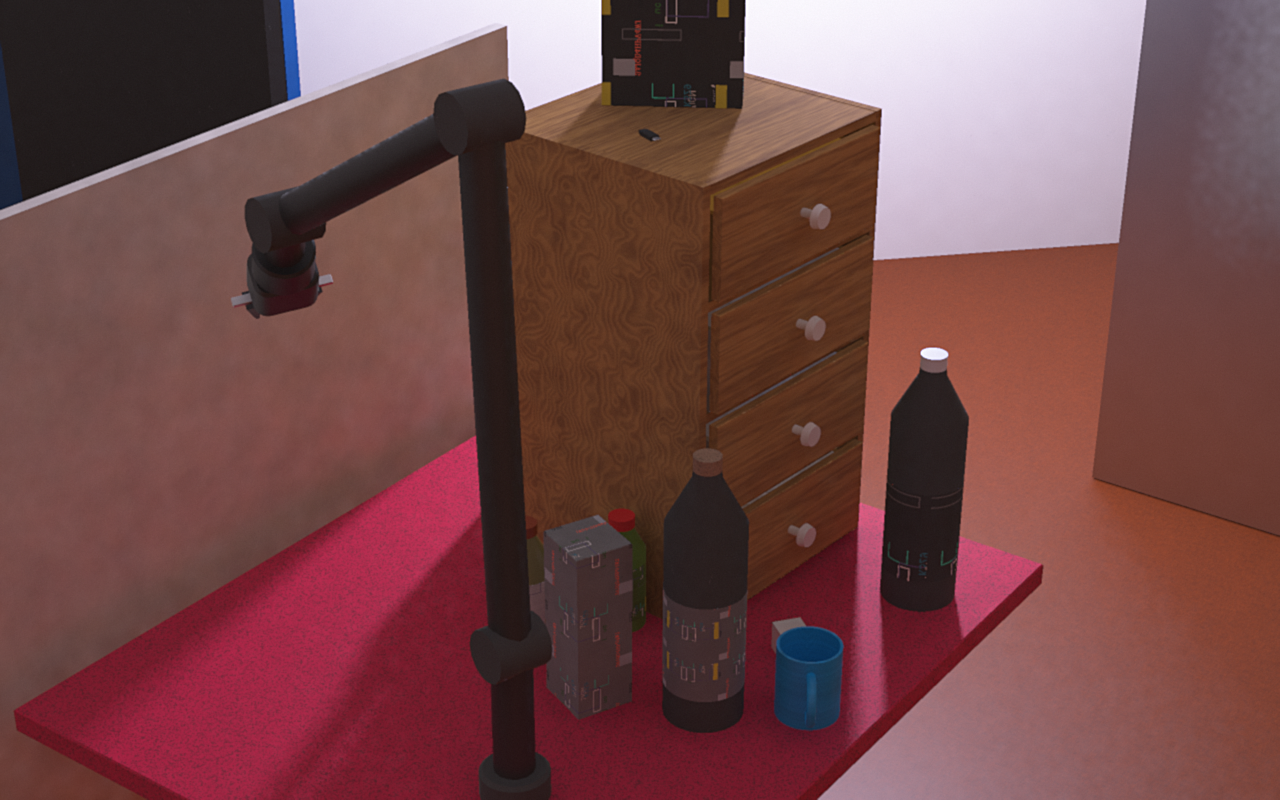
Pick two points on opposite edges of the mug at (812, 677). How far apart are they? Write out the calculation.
True size ≈ 6.9 cm
Edges: (775, 676), (841, 679)
Apparent size = √((841 - 775)² + (679 - 676)²) = 66 px
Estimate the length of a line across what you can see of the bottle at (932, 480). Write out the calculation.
True size ≈ 8.5 cm
Edges: (887, 477), (963, 482)
Apparent size = √((963 - 887)² + (482 - 477)²) = 76 px
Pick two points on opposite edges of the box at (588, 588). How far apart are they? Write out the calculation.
True size ≈ 21.5 cm
Edges: (587, 518), (591, 715)
Apparent size = √((591 - 587)² + (715 - 518)²) = 197 px
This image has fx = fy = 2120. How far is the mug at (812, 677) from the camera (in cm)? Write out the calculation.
Depth = focal length × true size / apparent size = 2120 × 6.9 / 66 = 221.6 cm
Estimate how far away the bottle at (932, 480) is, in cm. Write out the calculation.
Depth = focal length × true size / apparent size = 2120 × 8.5 / 76 = 237.1 cm
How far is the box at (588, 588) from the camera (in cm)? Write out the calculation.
Depth = focal length × true size / apparent size = 2120 × 21.5 / 197 = 231.4 cm
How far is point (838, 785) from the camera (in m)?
3.386
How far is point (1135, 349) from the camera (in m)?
4.108
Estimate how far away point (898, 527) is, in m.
2.423
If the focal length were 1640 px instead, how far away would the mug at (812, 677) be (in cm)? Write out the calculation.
Depth = focal length × true size / apparent size = 1640 × 6.9 / 66 = 171.5 cm
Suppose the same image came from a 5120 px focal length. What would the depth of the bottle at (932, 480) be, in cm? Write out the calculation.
Depth = focal length × true size / apparent size = 5120 × 8.5 / 76 = 572.6 cm
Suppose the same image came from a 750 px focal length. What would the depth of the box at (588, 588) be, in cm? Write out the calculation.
Depth = focal length × true size / apparent size = 750 × 21.5 / 197 = 81.9 cm
